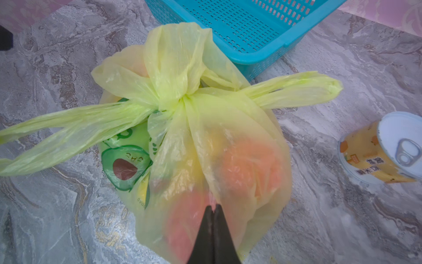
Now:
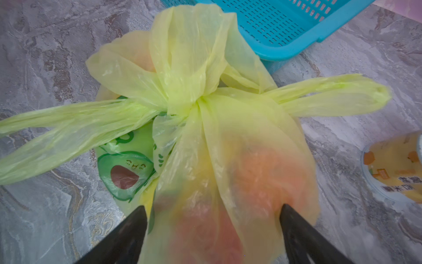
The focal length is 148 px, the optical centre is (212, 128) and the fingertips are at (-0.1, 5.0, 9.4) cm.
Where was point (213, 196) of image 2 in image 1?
[197, 173]
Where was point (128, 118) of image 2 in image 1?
[128, 116]
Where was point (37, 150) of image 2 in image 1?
[52, 145]
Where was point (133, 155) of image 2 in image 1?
[131, 148]
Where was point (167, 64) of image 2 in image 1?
[157, 70]
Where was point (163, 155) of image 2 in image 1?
[156, 144]
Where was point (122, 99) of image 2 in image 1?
[122, 101]
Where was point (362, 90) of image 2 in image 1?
[319, 84]
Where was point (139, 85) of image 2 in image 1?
[136, 89]
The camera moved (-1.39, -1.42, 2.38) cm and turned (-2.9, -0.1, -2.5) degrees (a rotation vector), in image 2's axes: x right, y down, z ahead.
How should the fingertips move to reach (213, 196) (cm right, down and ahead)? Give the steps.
Same point in image 1: (197, 173)
Lens distortion: small
Without the rotation = (197, 173) rotated by (2.9, 0.1, 2.5) degrees = (196, 164)
Disparity in y = 164 - 196 = -32 px
Pixels from centre = 164 - 128 = 36 px
Depth = (focal length * move down - pixels from centre * move ahead) / disparity = (148 * (-1.42) - 36 * 2.38) / (-32) = (-210.16 - 85.68) / (-32) = -295.84 / (-32) = 9.2 cm
Right of the camera ≈ 0.1 cm
Down from the camera ≈ 4.0 cm
Offset = (right, down, depth) - fingertips = (0.1, 4.0, 9.2) - (-0.1, 5.0, 9.4) = (0.2, -1.0, -0.2) cm
Would closing now pinch that exact spot? maybe
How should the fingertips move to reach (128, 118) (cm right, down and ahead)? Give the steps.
Same point in image 1: (128, 116)
Lens distortion: small
Without the rotation = (128, 116) rotated by (2.9, 0.1, 2.5) degrees = (129, 105)
Disparity in y = 105 - 118 = -13 px
Pixels from centre = 105 - 128 = -23 px
Depth = (focal length * move down - pixels from centre * move ahead) / disparity = (148 * (-1.42) - (-23) * 2.38) / (-13) = (-210.16 - (-54.74)) / (-13) = -155.42 / (-13) = 12.0 cm
Right of the camera = (x - centre x) * depth / focal length = (128 - 212) * 12.0 / 148 = -6.8 cm
Down from the camera = (y - centre y) * depth / focal length = (118 - 128) * 12.0 / 148 = -0.8 cm
Offset = (right, down, depth) - fingertips = (-6.8, -0.8, 12.0) - (-0.1, 5.0, 9.4) = (-6.7, -5.8, 2.6) cm
Would closing now pinch that exact spot? no
